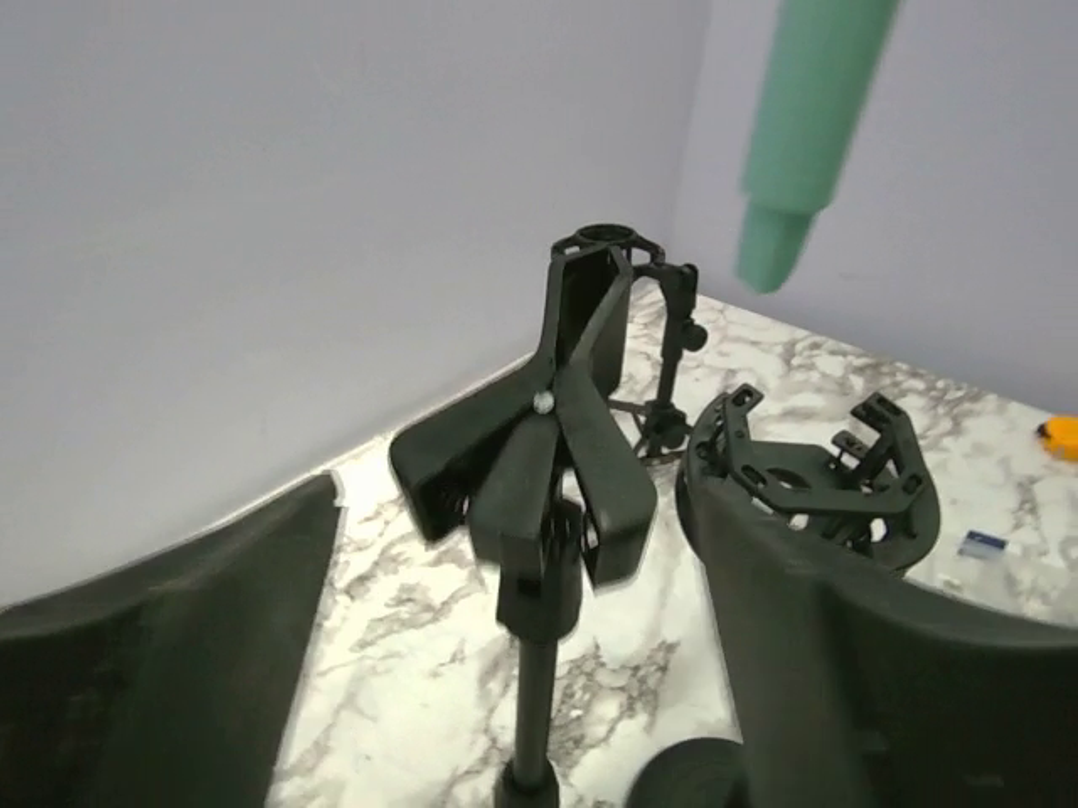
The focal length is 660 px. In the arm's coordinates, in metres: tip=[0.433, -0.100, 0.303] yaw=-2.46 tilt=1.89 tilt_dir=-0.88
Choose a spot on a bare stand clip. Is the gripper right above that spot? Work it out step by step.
Bare stand clip: pixel (565, 455)
Where the gripper would land: (515, 495)
Error right in the image ≈ 0.009 m
Error up in the image ≈ -0.015 m, after correcting for the viewing angle (in raw pixels, the point is above the landing spot)
Image right, in the arm's axes = (cos(yaw), sin(yaw)) = (cos(-2.46), sin(-2.46)) = (-0.777, -0.630)
Image up, in the arm's axes = (-sin(yaw), cos(yaw)) = (0.630, -0.777)
Move = error right × image right + error up × image up = 0.009 × (-0.777, -0.630) + (-0.015) × (0.630, -0.777) = (-0.016, 0.006) m
Target = tip + move = (0.433, -0.100) + (-0.016, 0.006) = (0.417, -0.094) m
Length of the move = √((-0.016)² + 0.006²) = 0.017 m
Lined up (within 0.02 m)? 0.017 < 0.02, so yes
